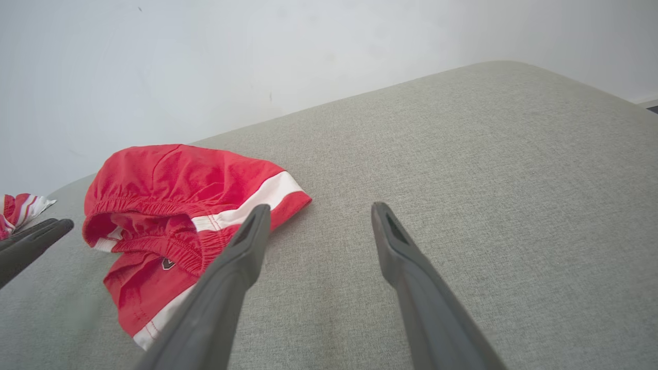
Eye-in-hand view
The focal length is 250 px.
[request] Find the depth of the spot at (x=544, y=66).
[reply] About 60.6 cm.
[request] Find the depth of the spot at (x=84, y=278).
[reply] About 25.7 cm.
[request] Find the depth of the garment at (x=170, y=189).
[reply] About 24.9 cm.
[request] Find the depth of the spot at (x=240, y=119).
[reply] About 67.5 cm.
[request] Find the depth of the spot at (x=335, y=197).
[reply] About 25.3 cm.
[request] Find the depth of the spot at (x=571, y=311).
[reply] About 13.9 cm.
